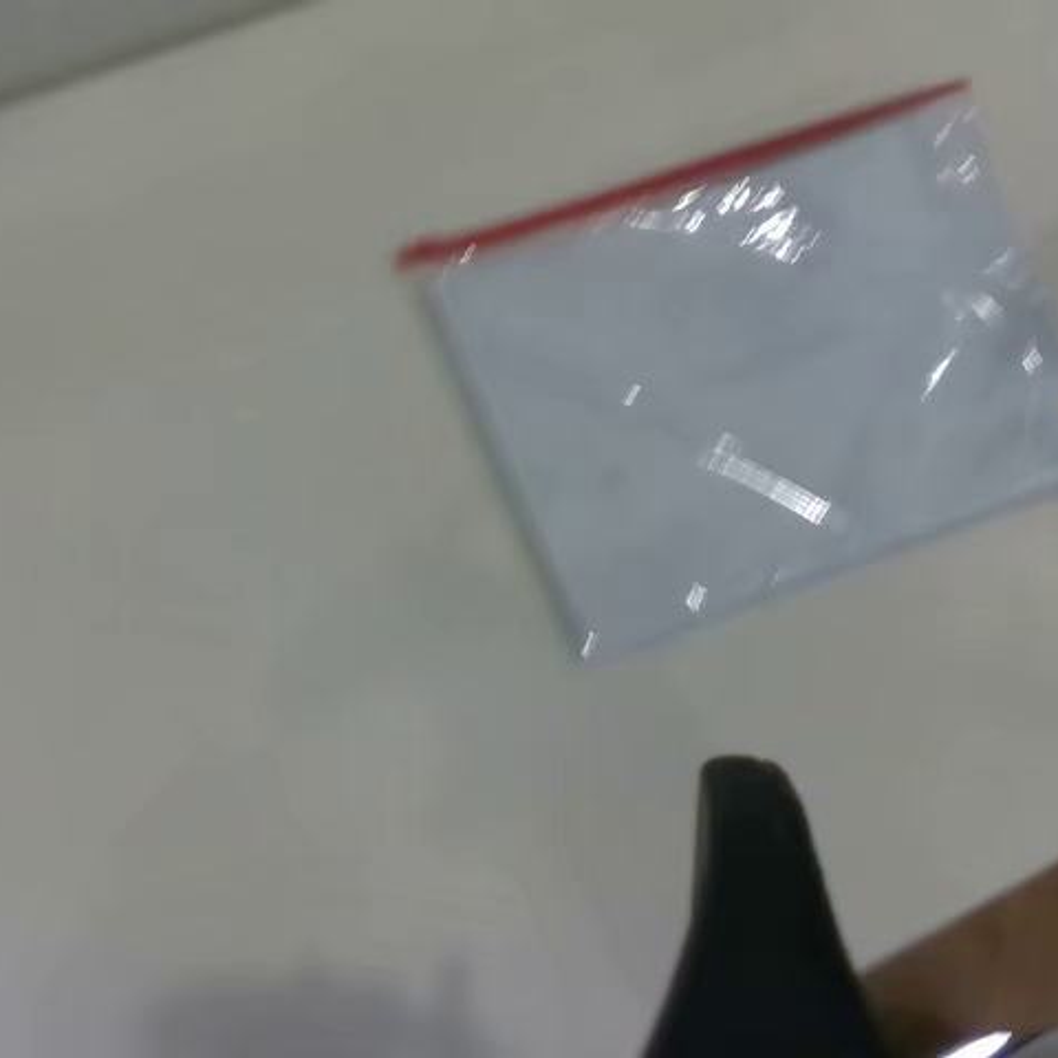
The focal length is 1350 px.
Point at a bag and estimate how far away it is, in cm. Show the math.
Location: (779, 373)
Edges: (487, 459), (1024, 259)
Apparent span = sqrt((1024 - 487)^2 + (459 - 259)^2) = 573 px
Real span: about 24.8 cm
Depth = focal length * real span / apparent span = 1350 * 24.8 / 573 = 58.4 cm
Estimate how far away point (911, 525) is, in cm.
54.4
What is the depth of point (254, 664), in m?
0.509
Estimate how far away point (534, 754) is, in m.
0.512
